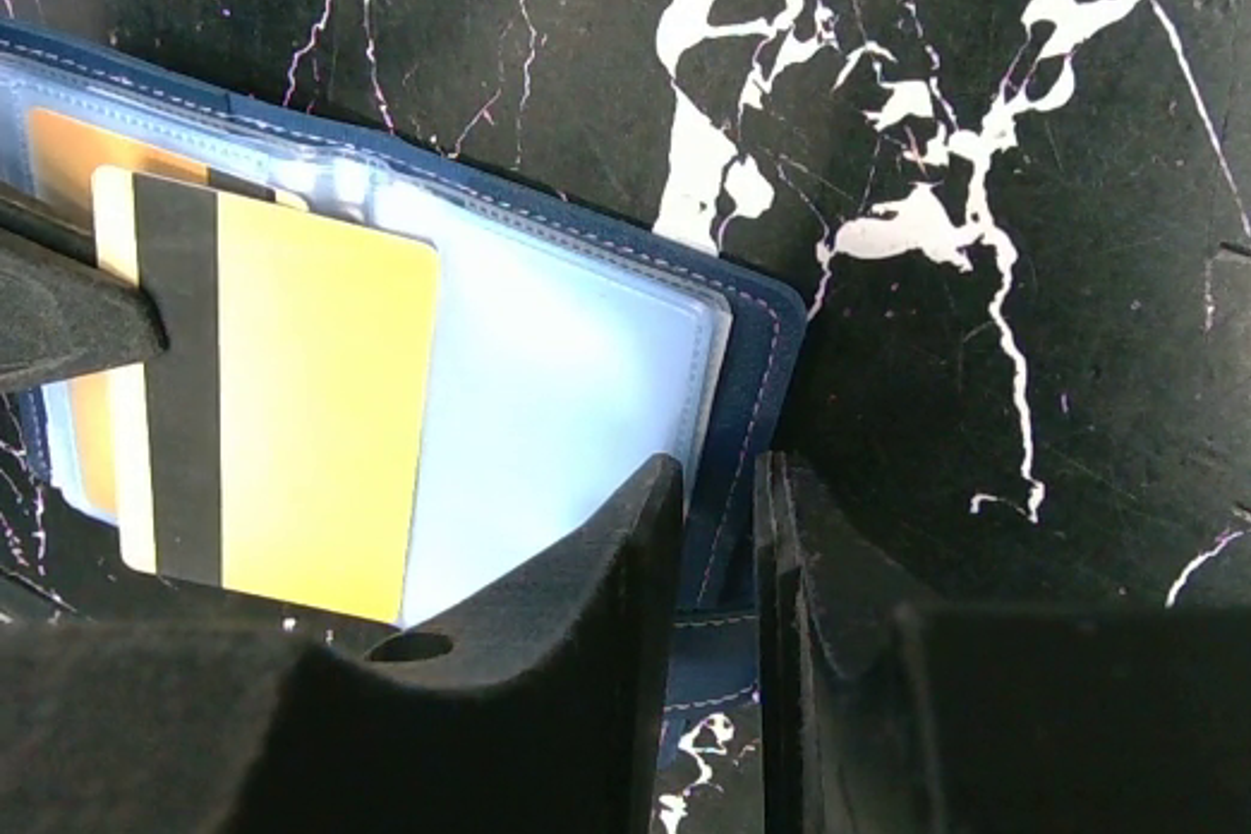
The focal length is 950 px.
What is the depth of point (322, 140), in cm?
15.3
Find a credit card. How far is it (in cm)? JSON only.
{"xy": [269, 437], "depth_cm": 16.8}
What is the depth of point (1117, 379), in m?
0.128
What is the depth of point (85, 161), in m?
0.157
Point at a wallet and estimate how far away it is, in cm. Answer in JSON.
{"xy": [600, 343], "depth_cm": 14.6}
